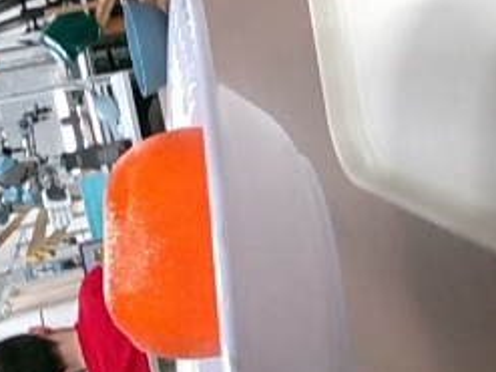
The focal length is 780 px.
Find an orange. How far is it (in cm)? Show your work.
Pixel: (161, 296)
Edges: (148, 140), (165, 356)
Size in pixels = √((165 − 148)² + (356 − 140)²) = 217 px
Real size ≈ 6.5 cm
Distance = focal length × real size / size in pixels = 780 × 6.5 / 217 = 23.4 cm
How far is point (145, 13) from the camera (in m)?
1.02
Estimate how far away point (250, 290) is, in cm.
16.7
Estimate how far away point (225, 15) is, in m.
0.73
